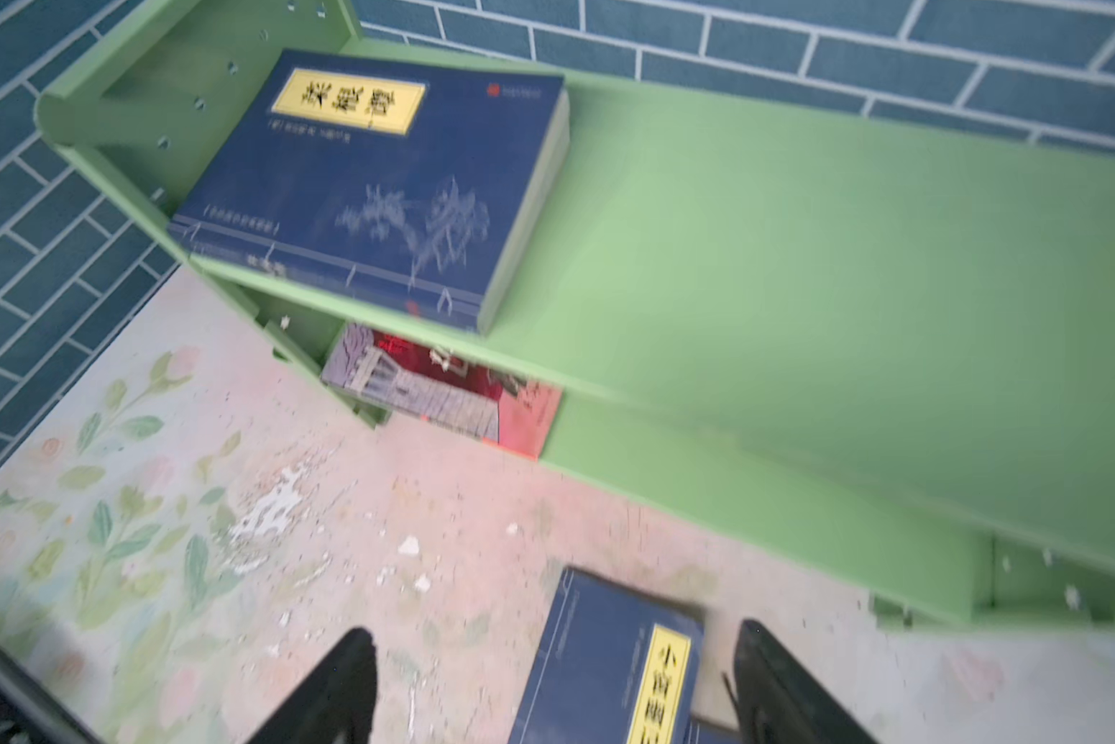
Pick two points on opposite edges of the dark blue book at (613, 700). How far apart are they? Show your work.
Actual size ≈ 12.8 cm
Opposite edges: (530, 674), (687, 723)
Size in pixels = √((687 − 530)² + (723 − 674)²) = 164 px
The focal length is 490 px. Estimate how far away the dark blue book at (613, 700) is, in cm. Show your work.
Depth = focal length × actual size / size in pixels = 490 × 12.8 / 164 = 38.2 cm
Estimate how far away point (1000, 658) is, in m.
0.39
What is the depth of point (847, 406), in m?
0.20
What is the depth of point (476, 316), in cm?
21.1
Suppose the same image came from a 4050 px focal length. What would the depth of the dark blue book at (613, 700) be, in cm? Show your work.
Depth = focal length × actual size / size in pixels = 4050 × 12.8 / 164 = 316.1 cm
